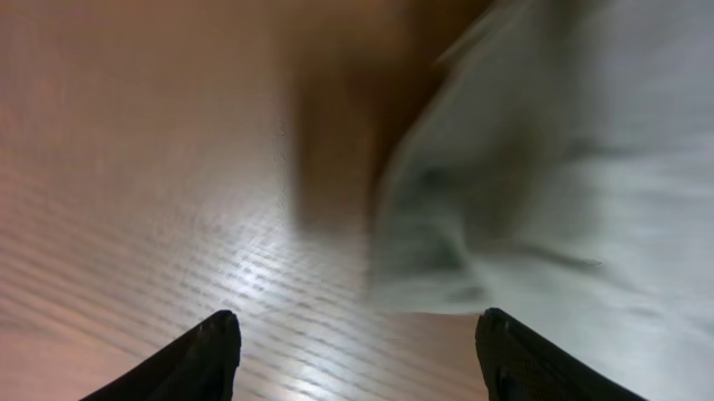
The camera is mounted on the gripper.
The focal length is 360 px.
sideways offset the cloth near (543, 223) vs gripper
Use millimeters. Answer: 82 millimeters right.
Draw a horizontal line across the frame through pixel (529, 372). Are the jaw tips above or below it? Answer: Above.
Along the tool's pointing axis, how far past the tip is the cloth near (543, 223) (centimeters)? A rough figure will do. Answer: Around 7 centimeters.
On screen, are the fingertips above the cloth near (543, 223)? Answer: No.
